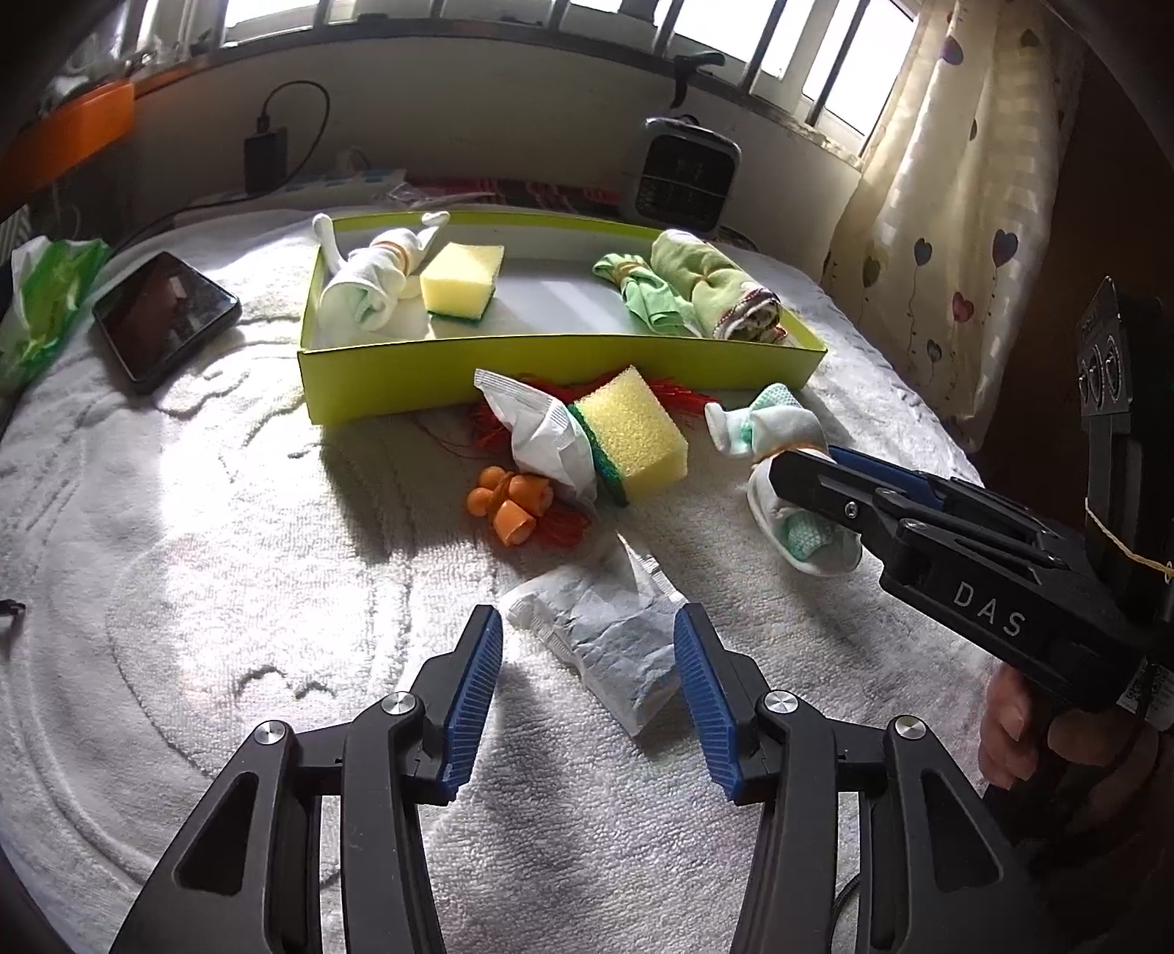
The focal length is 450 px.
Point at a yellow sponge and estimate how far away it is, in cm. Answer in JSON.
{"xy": [637, 445], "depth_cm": 14.4}
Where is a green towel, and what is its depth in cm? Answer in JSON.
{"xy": [650, 299], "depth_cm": 24.1}
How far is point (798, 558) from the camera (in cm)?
15.1
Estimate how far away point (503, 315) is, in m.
0.22
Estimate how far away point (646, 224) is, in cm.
40.8
